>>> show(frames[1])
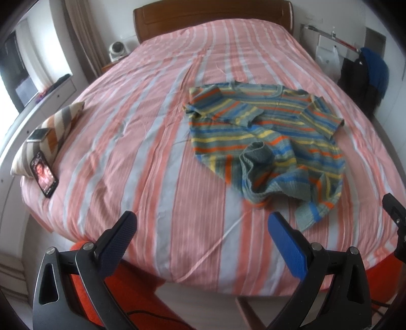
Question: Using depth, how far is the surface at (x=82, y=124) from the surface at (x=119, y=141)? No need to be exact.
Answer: Approximately 269 millimetres

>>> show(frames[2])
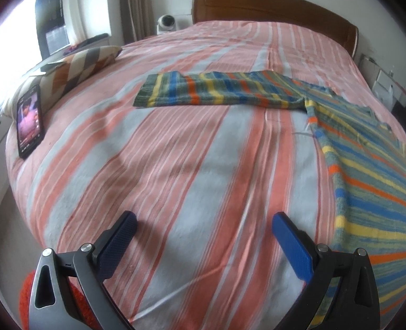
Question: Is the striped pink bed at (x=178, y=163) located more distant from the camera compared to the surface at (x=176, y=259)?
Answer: Yep

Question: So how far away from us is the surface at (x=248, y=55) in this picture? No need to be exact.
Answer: Approximately 362 millimetres

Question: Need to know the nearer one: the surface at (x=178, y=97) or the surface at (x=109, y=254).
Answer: The surface at (x=109, y=254)

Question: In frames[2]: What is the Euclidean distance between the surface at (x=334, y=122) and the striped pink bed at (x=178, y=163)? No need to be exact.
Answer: Approximately 210 millimetres

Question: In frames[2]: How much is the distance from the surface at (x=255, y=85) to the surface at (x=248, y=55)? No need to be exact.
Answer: Approximately 235 millimetres

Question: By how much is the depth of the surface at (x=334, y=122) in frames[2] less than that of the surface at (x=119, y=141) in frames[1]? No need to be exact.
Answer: 184 millimetres

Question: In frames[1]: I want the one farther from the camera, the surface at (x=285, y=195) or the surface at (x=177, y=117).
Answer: The surface at (x=177, y=117)

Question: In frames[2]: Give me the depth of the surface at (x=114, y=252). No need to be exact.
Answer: Approximately 68 millimetres

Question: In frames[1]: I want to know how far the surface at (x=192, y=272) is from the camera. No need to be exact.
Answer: Approximately 204 millimetres

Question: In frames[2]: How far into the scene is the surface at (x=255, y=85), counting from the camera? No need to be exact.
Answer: Approximately 220 millimetres

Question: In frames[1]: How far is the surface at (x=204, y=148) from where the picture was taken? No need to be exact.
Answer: Approximately 298 millimetres

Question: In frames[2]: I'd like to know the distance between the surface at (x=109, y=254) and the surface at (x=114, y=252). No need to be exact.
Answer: Approximately 5 millimetres

